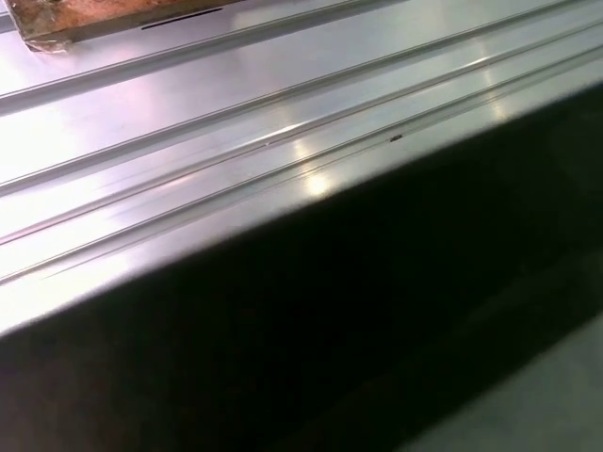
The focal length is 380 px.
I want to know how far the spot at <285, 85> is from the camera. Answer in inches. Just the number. 8.0
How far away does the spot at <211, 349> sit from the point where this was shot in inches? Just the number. 6.2
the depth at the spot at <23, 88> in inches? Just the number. 6.8
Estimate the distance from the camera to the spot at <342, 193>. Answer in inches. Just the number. 7.7
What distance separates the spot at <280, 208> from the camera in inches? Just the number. 7.4
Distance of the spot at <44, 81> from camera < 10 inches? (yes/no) Yes
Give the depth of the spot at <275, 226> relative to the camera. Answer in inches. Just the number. 7.2
